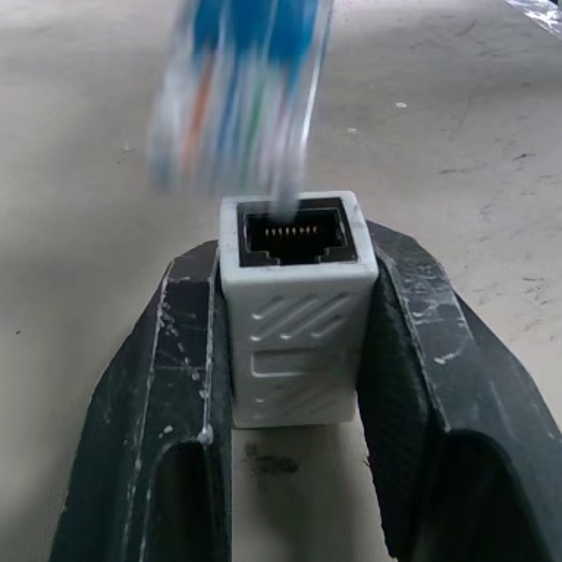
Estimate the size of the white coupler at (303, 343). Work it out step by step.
Real size: about 3.3 cm
Opposite edges: (294, 214), (309, 425)
Size in the image = sqrt((309 - 294)^2 + (425 - 214)^2) = 212 px
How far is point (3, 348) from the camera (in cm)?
10.1
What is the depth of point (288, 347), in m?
0.08
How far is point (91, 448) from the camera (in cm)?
6.0
